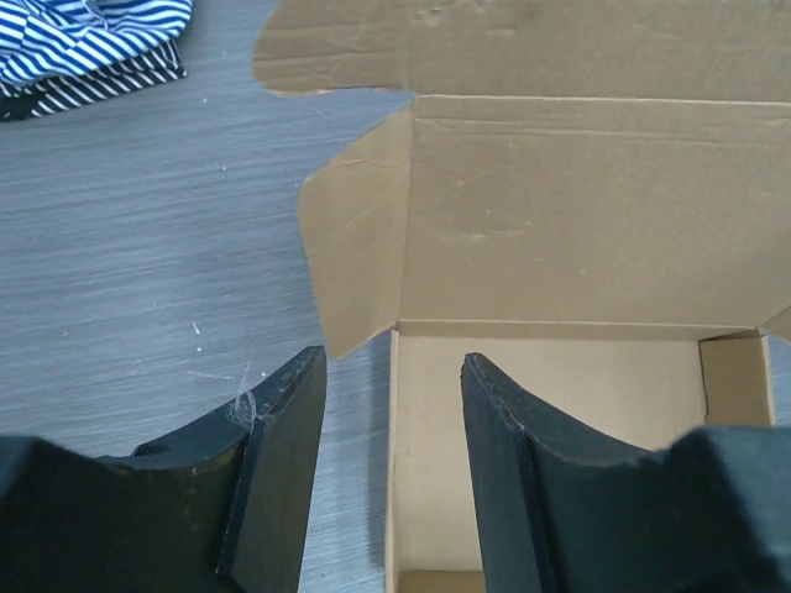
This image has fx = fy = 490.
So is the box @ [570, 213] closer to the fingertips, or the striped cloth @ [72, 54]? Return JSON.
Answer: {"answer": "box"}
